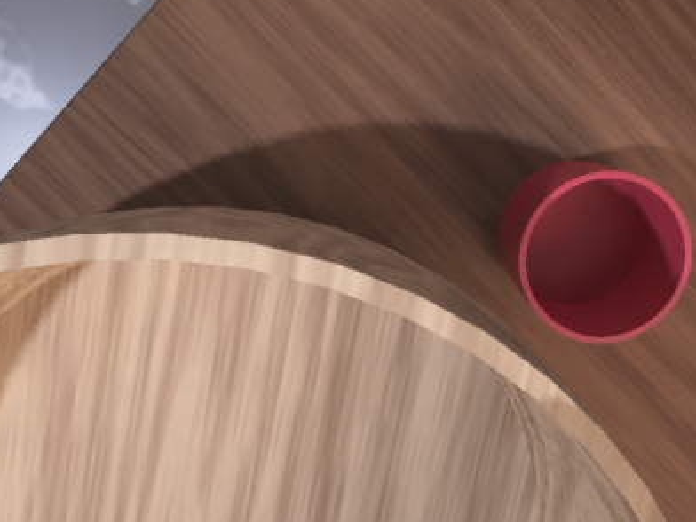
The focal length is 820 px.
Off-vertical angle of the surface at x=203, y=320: 90°
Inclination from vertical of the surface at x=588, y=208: 90°
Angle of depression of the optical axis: 78°
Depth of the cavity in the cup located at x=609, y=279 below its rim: 1.3 inches
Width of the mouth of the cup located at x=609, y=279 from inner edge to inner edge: 1.8 inches
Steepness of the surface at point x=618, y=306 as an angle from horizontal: 89°
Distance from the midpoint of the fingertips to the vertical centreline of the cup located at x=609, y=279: 2.2 inches
